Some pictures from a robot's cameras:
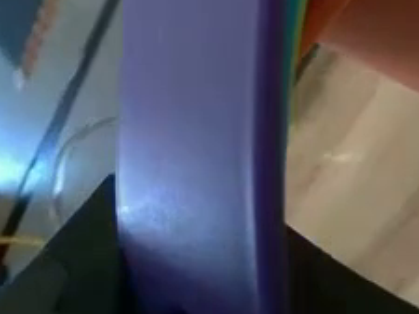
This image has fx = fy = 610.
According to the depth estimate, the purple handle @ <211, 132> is 0.06 metres from the camera.
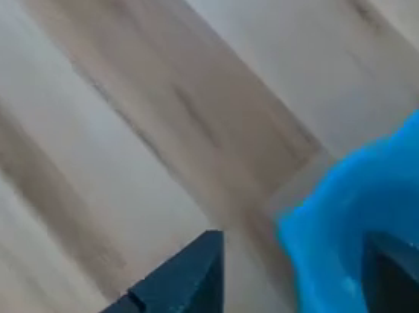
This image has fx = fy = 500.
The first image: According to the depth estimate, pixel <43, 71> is 2.15 metres from the camera.
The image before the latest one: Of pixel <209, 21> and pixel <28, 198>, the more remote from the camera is pixel <28, 198>.
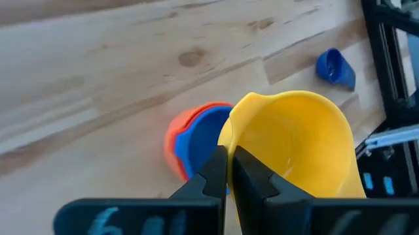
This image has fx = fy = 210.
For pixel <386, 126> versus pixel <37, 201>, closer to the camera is pixel <37, 201>.
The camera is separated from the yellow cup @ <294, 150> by 0.13 metres.
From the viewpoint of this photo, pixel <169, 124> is 0.22 metres away.
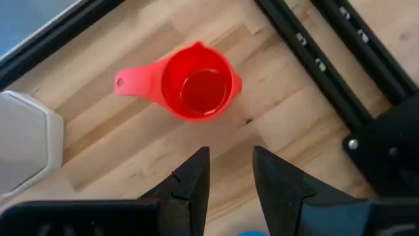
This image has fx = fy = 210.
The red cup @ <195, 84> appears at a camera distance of 0.27 metres.
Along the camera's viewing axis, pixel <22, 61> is 0.29 metres out.
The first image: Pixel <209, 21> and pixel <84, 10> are 2.01 metres apart.
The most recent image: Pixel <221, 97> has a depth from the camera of 0.26 metres.
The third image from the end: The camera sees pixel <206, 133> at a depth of 0.17 metres.
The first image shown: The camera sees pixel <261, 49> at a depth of 0.06 metres.
